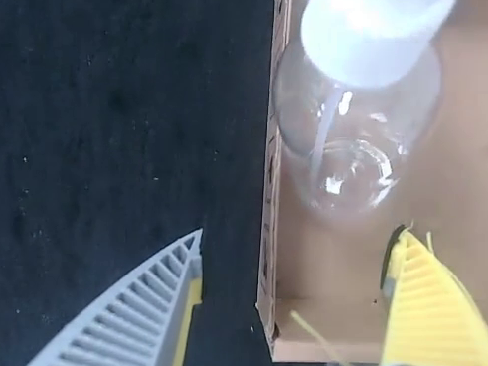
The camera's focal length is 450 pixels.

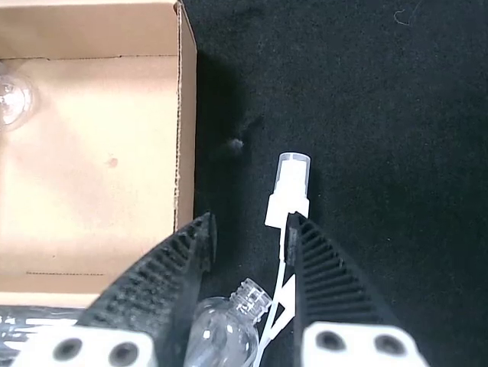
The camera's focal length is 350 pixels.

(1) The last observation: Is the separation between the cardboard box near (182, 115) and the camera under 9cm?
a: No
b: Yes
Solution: a
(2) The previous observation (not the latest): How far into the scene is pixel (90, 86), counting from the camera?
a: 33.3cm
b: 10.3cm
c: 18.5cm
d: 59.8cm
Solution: c
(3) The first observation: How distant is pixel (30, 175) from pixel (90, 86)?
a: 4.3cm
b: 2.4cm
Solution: a
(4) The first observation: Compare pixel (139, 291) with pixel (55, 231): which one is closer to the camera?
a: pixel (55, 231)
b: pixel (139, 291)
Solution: b
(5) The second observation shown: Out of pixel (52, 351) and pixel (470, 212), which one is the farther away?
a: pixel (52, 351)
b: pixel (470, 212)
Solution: b
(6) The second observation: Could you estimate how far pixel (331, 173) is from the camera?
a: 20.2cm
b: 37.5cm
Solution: a
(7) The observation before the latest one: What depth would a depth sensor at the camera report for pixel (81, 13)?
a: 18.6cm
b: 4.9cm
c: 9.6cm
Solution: a
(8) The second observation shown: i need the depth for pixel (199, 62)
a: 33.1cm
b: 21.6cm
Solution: b
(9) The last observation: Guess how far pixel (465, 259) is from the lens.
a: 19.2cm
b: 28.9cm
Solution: a
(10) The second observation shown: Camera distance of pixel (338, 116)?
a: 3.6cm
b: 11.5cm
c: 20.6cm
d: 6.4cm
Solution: c
